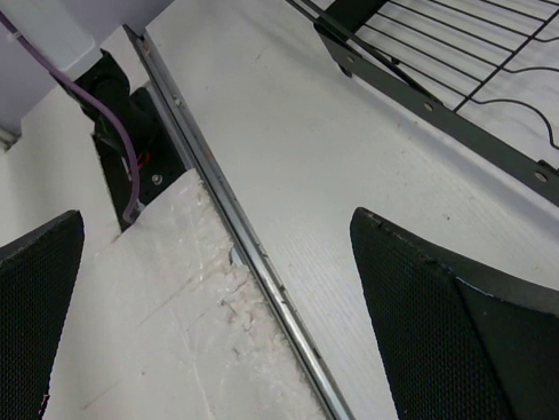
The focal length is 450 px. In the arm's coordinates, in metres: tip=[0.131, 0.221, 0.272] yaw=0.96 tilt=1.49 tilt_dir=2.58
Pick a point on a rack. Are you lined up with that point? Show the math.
Rack: pixel (457, 25)
Where the gripper would land, going straight down: (415, 343)
Offset right in the picture ≈ 0.105 m
Offset up in the picture ≈ 0.264 m
Picture right, in the arm's axes = (cos(yaw), sin(yaw)) = (cos(0.96), sin(0.96)) = (0.574, 0.819)
Picture up, in the arm's axes = (-sin(yaw), cos(yaw)) = (-0.819, 0.574)
Move = offset right * picture right + offset up * picture up = 0.105 * (0.574, 0.819) + 0.264 * (-0.819, 0.574) = (-0.156, 0.238) m
Target = tip + move = (0.131, 0.221) + (-0.156, 0.238) = (-0.025, 0.459) m
Length of the move = sqrt((-0.156)^2 + 0.238^2) = 0.285 m
Lined up (within 0.02 m)? 0.285 >= 0.02, so no
